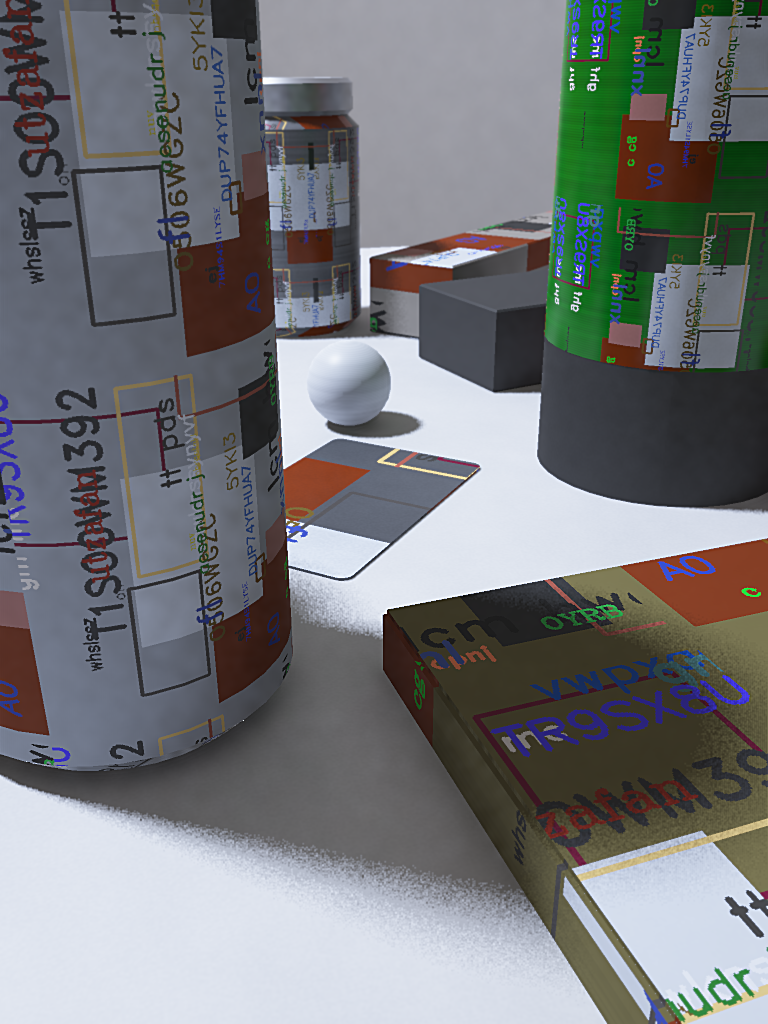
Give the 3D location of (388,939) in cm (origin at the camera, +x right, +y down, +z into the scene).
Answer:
(0.1, 6.2, 13.9)

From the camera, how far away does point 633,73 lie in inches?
9.35

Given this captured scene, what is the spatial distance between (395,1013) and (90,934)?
0.046 metres

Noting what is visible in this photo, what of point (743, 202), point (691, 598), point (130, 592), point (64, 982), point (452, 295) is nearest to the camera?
point (64, 982)

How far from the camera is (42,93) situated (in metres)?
0.122

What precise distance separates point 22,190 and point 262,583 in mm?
77

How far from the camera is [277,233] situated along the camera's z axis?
43.0 centimetres

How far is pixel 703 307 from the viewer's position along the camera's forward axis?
252mm

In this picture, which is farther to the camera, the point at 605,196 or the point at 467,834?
the point at 605,196

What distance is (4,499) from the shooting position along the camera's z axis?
14.5 cm

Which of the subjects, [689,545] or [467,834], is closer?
[467,834]

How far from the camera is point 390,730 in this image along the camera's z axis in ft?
0.602

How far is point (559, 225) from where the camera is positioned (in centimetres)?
27.4

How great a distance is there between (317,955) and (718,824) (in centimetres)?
6.1

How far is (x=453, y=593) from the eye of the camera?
23.2 cm

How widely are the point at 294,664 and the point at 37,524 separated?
0.242 ft

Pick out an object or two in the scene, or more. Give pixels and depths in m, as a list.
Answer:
- jar [313, 203]: 0.426 m
- ball [349, 382]: 0.323 m

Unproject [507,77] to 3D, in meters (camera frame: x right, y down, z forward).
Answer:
(0.338, -1.188, 2.630)
